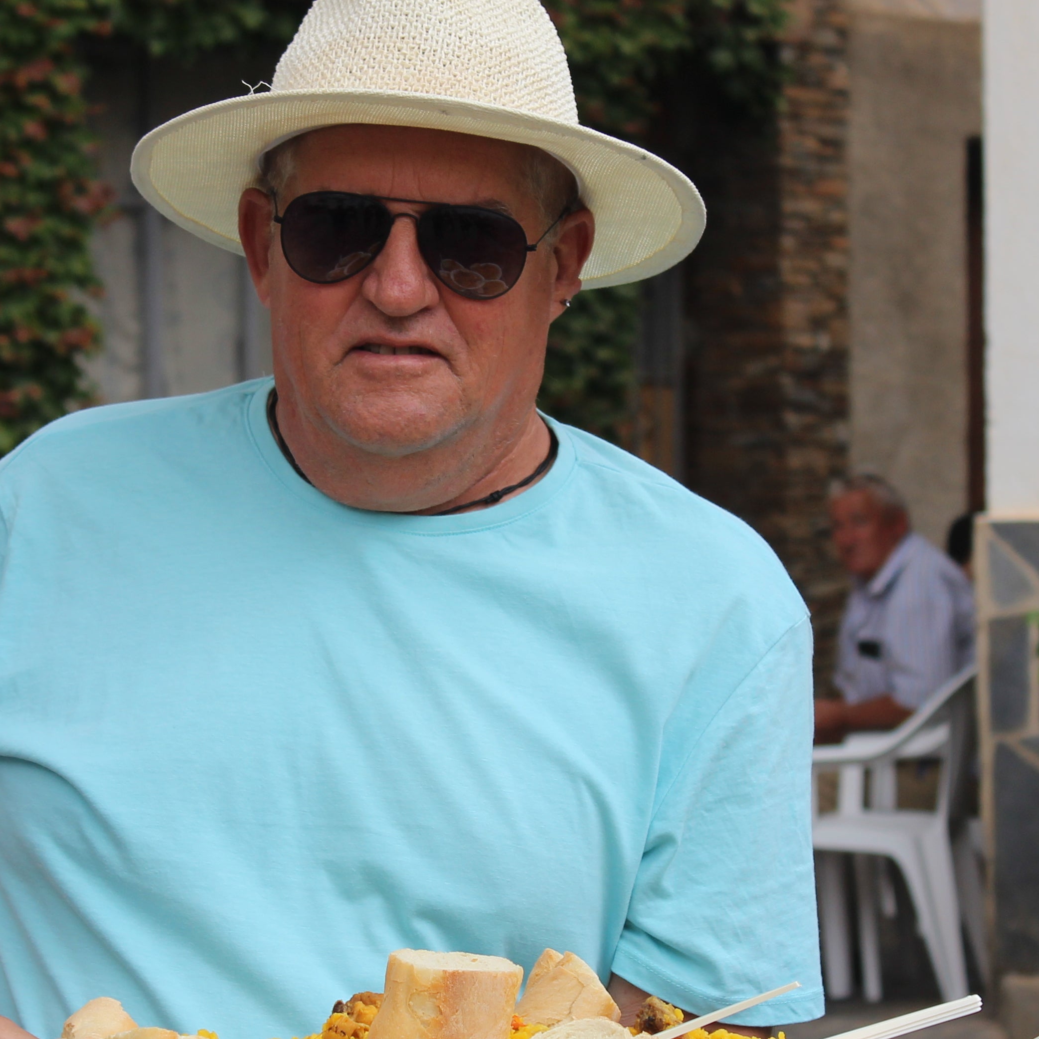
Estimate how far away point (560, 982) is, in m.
3.150
